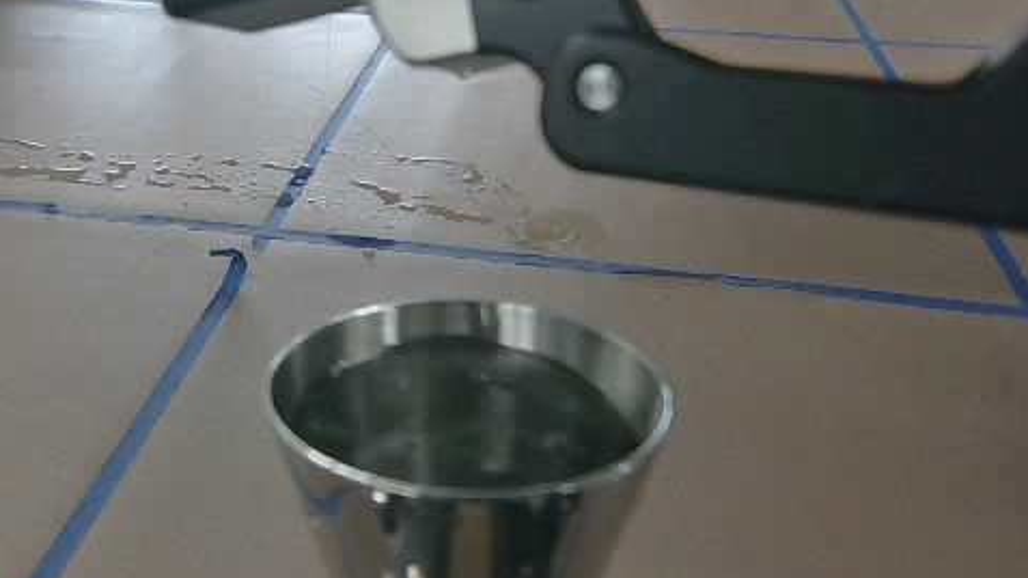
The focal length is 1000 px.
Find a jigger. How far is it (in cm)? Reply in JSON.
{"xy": [470, 445], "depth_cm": 13.7}
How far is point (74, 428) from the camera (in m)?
0.427
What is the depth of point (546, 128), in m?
0.103
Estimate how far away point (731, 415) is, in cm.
42.8
